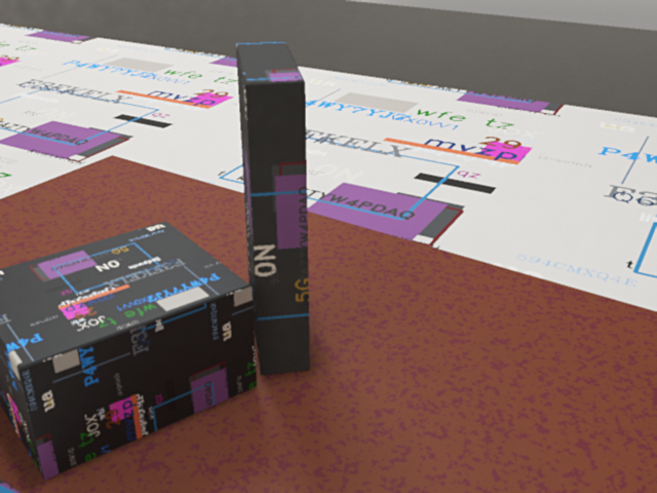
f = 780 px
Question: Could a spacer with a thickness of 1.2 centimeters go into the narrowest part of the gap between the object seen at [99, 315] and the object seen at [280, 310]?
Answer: No

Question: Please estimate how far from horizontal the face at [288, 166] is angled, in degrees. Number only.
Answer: 90

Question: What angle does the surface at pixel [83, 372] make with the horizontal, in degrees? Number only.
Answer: 90

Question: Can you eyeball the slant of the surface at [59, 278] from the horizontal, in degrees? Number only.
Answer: 0

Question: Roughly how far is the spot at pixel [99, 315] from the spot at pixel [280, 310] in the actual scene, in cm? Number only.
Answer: 8.8

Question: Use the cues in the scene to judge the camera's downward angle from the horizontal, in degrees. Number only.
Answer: 28

